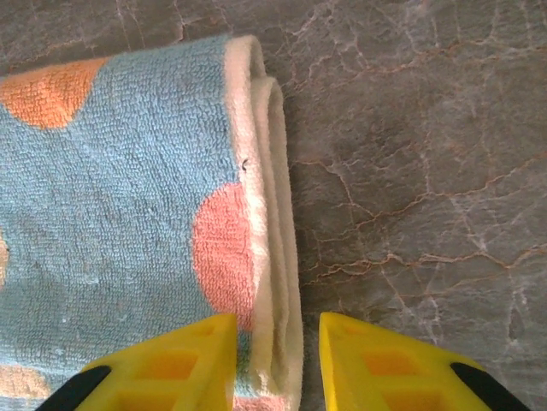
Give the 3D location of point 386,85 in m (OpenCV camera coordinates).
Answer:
(0.033, -0.035, 0.099)

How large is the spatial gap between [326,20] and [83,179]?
93mm

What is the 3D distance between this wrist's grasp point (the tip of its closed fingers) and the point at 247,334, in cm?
1.1

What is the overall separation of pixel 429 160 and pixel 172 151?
75mm

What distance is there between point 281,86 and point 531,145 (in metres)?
0.074

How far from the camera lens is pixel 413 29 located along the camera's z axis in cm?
9.5

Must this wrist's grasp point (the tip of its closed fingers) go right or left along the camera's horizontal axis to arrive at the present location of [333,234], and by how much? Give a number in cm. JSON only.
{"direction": "right", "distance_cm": 1.8}

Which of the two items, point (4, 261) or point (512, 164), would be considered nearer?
point (512, 164)

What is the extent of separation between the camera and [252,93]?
0.289 ft

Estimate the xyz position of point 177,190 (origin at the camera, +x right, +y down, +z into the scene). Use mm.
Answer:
(-30, -4, 100)

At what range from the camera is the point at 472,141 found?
9.5 cm

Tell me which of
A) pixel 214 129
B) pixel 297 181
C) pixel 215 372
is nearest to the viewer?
pixel 215 372

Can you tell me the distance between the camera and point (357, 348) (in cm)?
7.1

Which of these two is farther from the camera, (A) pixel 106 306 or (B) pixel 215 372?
(A) pixel 106 306

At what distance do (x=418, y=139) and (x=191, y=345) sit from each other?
3.26 inches

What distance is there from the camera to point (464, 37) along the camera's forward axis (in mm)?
92

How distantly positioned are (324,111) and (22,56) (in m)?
0.121

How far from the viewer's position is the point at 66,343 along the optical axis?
0.381ft

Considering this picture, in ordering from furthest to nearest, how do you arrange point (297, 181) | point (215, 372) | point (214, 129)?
point (297, 181) → point (214, 129) → point (215, 372)

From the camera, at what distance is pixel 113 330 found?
0.113m

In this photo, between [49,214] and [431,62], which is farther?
[49,214]

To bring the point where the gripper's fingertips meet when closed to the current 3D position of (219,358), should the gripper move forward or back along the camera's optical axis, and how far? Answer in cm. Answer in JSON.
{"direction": "back", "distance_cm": 2.5}

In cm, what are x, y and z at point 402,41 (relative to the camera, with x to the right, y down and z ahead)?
(3.7, -4.7, 9.6)

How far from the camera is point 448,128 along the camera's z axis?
0.096 meters

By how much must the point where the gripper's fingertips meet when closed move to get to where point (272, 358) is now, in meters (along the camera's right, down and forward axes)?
(-0.002, 0.011, 0.005)

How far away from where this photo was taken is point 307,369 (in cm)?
11.7
